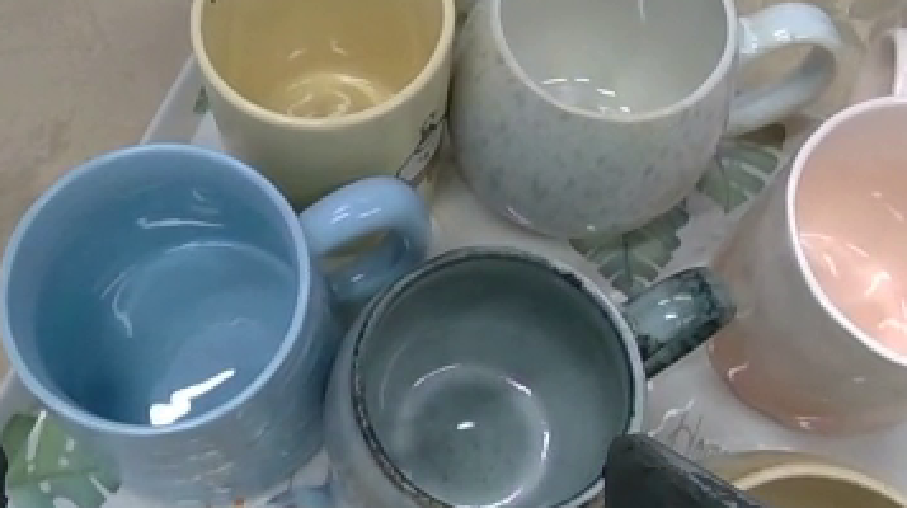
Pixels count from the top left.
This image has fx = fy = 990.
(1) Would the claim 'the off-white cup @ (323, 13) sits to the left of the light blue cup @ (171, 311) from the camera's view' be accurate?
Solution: No.
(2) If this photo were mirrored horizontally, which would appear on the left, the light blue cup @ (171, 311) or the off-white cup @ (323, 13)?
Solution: The off-white cup.
